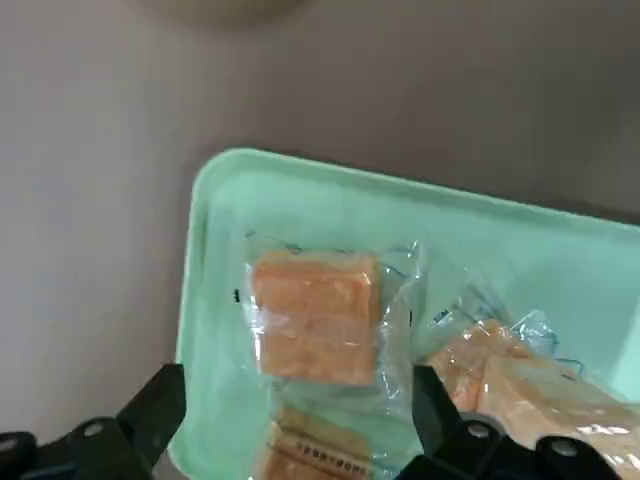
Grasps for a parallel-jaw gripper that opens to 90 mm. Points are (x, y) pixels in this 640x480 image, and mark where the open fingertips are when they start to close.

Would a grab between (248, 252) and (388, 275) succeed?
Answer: Yes

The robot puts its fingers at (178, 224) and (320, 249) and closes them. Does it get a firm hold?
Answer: No

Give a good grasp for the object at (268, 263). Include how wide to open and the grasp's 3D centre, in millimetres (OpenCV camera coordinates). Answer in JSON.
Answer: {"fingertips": [[247, 296], [384, 282]], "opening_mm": 89, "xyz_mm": [-4, 28, 249]}

